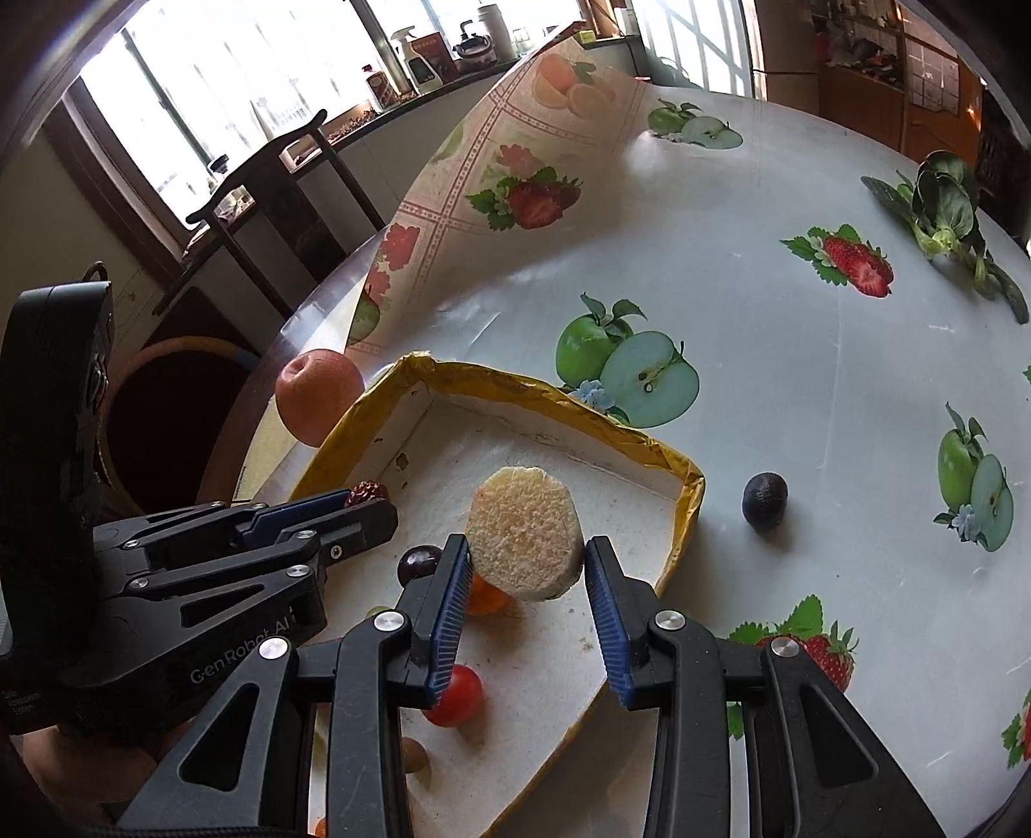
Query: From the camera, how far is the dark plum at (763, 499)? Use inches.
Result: Maybe 6.2 in.
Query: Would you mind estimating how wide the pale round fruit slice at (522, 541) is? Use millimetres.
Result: About 33 mm across.
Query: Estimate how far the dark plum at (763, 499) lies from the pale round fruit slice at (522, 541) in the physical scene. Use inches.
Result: The distance is about 4.7 in.
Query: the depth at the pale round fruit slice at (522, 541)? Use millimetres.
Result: The depth is 111 mm.
